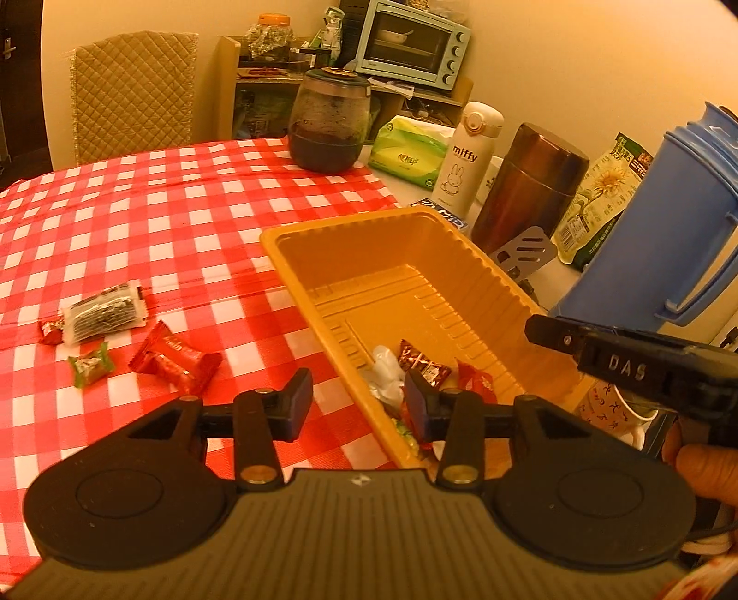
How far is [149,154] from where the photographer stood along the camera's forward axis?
0.475 metres

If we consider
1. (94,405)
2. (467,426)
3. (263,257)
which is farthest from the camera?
(263,257)

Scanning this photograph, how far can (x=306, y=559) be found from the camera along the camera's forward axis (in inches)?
1.54

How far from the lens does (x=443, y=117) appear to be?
4.017 feet

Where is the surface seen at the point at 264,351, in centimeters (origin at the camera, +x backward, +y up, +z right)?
(-27.9, -5.1, -7.9)

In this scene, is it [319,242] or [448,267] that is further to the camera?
[448,267]

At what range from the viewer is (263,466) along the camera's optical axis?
6.2 centimetres

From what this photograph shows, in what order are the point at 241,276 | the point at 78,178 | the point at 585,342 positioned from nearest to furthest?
the point at 585,342 → the point at 241,276 → the point at 78,178

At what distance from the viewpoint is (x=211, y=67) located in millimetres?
974

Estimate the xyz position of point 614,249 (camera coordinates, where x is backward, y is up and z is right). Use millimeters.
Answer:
(-292, 44, 272)

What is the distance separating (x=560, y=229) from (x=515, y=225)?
22.1 centimetres

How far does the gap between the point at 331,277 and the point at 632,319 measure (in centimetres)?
32.8

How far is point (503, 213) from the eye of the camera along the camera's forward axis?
42.4 centimetres

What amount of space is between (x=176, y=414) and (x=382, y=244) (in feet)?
1.004

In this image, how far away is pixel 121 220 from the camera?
347 mm

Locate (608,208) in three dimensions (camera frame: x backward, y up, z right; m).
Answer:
(-0.443, 0.135, 0.408)

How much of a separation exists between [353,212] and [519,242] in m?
0.222

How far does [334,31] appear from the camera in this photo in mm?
942

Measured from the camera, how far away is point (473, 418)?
0.082 m

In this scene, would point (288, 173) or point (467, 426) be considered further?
point (288, 173)

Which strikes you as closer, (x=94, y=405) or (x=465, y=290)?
(x=94, y=405)

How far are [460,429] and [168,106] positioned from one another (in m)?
1.169

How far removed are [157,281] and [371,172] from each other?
0.407 m
